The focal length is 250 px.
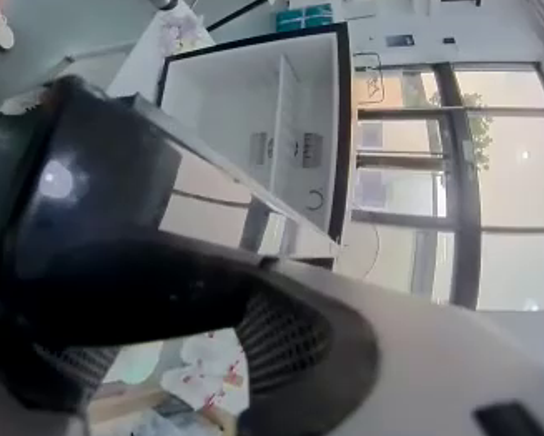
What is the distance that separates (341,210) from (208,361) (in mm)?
2721

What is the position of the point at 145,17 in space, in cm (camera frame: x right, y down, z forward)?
(-77.3, -131.4, 115.7)

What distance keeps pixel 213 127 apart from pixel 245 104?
4.77 inches

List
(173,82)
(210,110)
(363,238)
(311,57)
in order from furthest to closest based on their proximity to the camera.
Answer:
1. (363,238)
2. (210,110)
3. (173,82)
4. (311,57)

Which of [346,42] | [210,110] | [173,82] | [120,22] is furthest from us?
[120,22]

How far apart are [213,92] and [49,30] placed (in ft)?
3.17

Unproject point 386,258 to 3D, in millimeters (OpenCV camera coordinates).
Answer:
(1438, 546, 3380)

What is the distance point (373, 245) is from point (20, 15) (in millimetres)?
3997

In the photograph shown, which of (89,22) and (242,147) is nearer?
(242,147)

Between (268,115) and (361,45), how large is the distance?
4419 mm

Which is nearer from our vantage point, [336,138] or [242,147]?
[336,138]

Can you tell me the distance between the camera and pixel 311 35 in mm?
408

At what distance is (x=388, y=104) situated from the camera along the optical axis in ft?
12.45

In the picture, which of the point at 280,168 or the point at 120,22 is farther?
the point at 120,22

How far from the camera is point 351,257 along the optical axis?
3.49 m

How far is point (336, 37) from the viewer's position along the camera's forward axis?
39.3cm

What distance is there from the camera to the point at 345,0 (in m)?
3.88

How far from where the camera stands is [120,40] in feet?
3.39

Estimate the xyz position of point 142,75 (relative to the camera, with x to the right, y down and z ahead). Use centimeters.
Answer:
(-32.2, -35.9, 51.3)

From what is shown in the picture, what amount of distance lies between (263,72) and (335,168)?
0.35m

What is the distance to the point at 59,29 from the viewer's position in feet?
2.23

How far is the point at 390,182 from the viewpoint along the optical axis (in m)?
3.60

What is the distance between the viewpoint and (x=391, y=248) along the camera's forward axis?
339.7 cm
